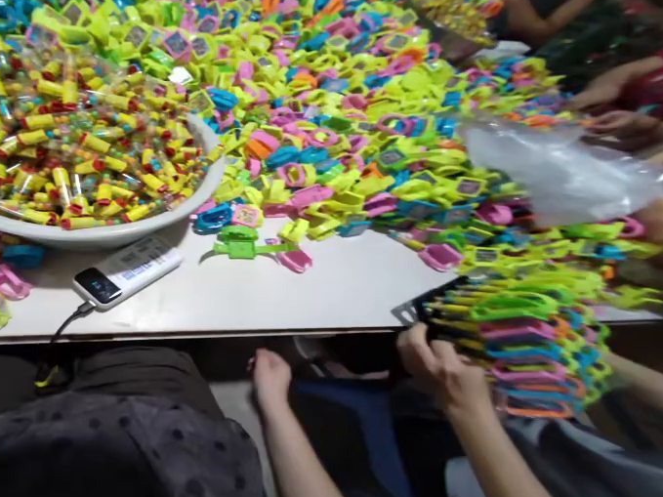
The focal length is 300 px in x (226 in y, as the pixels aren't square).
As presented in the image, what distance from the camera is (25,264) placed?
0.846 ft

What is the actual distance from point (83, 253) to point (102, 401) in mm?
250

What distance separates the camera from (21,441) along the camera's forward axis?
0.20 metres

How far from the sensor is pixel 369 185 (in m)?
0.58

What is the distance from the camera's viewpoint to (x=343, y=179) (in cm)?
56.5

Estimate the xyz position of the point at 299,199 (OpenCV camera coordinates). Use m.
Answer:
(-0.047, -0.109, 0.558)

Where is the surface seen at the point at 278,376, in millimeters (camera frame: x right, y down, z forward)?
(-67, 257, 480)

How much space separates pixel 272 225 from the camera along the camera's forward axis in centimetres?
54.6

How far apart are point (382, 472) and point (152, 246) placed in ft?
2.51

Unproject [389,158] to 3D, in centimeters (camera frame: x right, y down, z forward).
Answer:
(8.1, -19.3, 62.1)

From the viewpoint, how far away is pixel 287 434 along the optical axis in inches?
16.18

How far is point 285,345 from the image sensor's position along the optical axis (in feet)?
3.44

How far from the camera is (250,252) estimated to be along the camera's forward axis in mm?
471

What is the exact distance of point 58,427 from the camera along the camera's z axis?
0.768 ft
